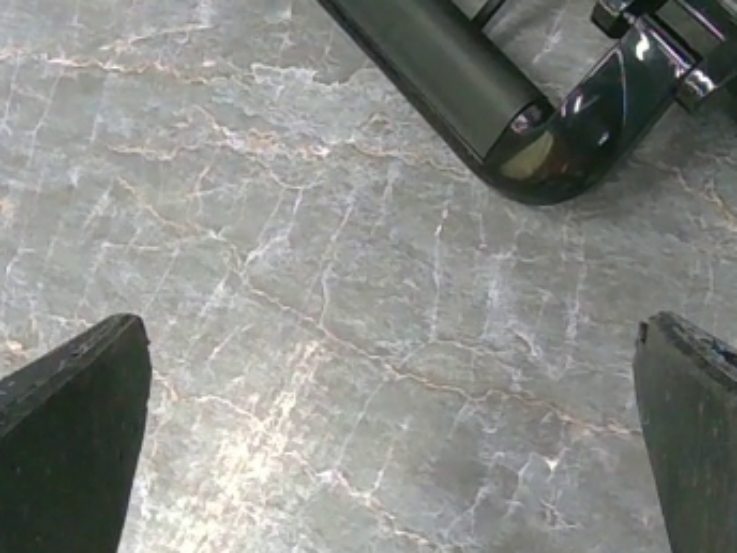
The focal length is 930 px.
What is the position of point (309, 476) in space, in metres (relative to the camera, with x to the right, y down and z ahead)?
(-0.015, 0.050, 0.238)

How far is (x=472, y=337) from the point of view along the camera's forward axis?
237 mm

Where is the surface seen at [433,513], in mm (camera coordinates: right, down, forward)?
(16, 57, 229)

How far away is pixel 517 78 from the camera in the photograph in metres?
0.225

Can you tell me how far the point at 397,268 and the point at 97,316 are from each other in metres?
0.087

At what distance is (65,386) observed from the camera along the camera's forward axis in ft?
0.368

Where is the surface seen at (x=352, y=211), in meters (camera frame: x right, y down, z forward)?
(-0.004, -0.018, 0.253)

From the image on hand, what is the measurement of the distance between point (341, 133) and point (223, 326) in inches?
2.45

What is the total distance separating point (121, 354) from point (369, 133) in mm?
139

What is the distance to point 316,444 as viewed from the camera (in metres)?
0.240

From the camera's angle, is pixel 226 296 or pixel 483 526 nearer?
pixel 483 526

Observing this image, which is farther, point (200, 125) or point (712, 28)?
point (200, 125)

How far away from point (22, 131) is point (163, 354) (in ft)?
0.288

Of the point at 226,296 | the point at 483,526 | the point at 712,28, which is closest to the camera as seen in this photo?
the point at 712,28

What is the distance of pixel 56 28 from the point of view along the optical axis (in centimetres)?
29.2

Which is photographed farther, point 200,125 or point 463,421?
point 200,125

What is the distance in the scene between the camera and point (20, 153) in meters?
0.284

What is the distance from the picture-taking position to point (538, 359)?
0.759 feet

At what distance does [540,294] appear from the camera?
0.235m

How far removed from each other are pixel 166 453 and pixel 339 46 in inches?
4.84

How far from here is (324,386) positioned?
0.798ft

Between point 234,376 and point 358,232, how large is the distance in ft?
0.166

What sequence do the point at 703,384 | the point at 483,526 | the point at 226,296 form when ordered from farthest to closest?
the point at 226,296 > the point at 483,526 > the point at 703,384
